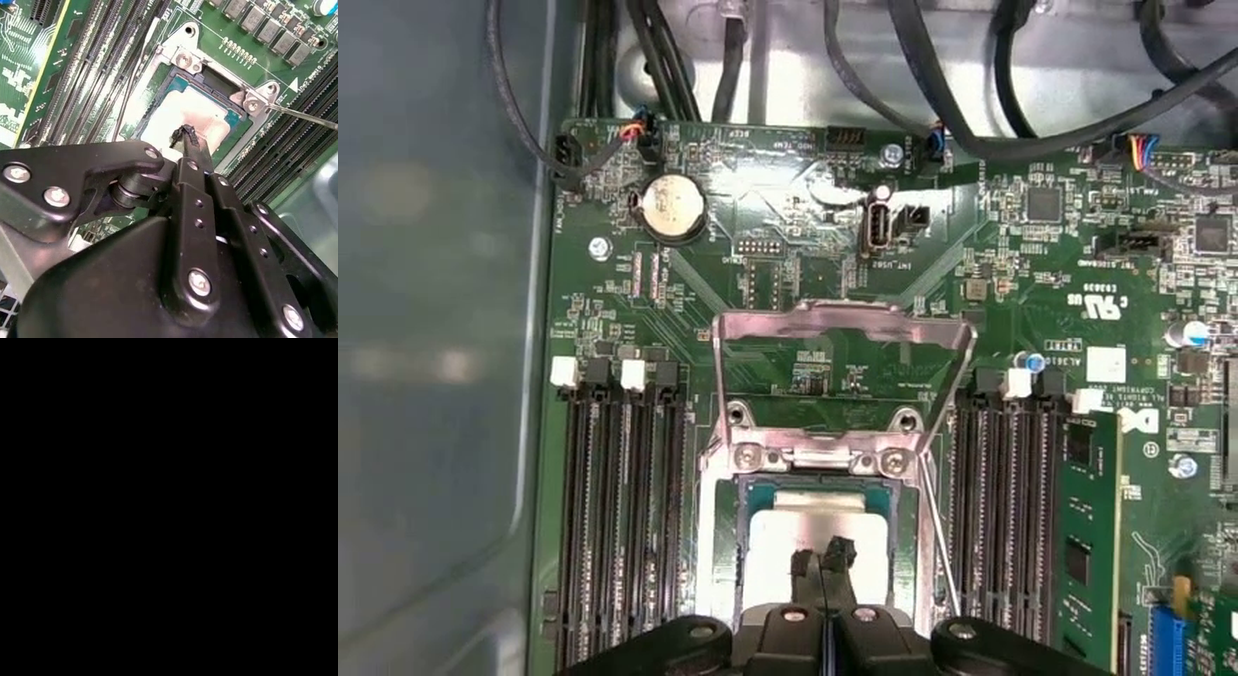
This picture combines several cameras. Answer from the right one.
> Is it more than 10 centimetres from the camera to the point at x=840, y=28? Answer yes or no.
yes
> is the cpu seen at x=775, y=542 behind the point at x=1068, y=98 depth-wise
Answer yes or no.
no
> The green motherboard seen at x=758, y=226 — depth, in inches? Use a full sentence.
In camera coordinates, the green motherboard seen at x=758, y=226 has a depth of 7.3 inches.
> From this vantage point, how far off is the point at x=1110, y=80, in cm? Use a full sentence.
The point at x=1110, y=80 appears at a camera distance of 20.3 centimetres.
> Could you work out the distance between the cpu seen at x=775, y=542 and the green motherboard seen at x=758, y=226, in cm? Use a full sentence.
A string stretched from the cpu seen at x=775, y=542 to the green motherboard seen at x=758, y=226 would measure 10.1 centimetres.
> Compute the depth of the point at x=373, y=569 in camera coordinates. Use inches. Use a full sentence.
Relative to the camera, the point at x=373, y=569 sits at a depth of 4.3 inches.
